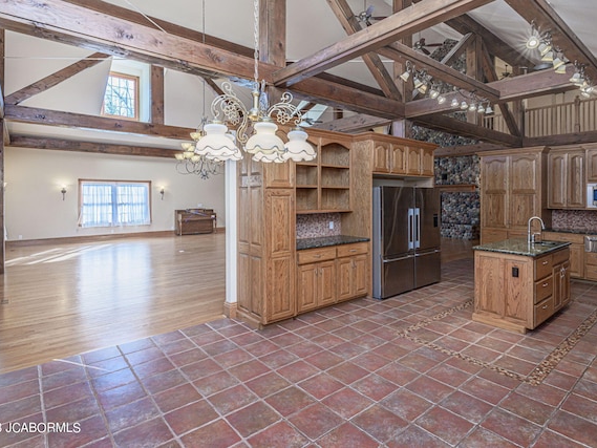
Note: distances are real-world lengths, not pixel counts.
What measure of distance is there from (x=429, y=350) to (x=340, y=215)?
258 centimetres

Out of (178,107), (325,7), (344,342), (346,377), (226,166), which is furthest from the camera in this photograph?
(178,107)

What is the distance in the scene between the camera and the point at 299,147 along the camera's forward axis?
2551 millimetres

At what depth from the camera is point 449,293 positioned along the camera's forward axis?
5136mm

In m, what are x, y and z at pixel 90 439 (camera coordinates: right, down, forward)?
(-1.26, 1.30, 2.04)

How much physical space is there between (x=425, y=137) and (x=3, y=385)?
480 inches

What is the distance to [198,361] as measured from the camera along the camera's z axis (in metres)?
3.04

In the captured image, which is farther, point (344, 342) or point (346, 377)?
point (344, 342)

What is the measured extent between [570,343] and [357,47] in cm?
352

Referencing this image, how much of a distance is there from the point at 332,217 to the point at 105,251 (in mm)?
7321

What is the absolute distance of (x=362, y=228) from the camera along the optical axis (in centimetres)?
494

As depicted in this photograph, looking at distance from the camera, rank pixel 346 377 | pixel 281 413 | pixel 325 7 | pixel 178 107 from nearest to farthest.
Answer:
pixel 281 413 < pixel 346 377 < pixel 325 7 < pixel 178 107

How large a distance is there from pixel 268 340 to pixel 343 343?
780 millimetres

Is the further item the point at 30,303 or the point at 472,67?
the point at 472,67

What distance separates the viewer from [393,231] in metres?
4.90

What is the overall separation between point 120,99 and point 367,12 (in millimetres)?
7730

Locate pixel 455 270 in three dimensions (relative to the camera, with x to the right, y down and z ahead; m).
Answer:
(3.17, 0.93, 6.78)

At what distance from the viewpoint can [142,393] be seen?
8.28 ft

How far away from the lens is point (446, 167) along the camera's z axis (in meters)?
12.2

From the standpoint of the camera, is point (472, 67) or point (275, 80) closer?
point (275, 80)

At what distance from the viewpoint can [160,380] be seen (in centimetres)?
272

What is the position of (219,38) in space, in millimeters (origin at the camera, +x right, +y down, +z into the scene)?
(-1577, -3726, 6764)

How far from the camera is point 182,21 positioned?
596 cm
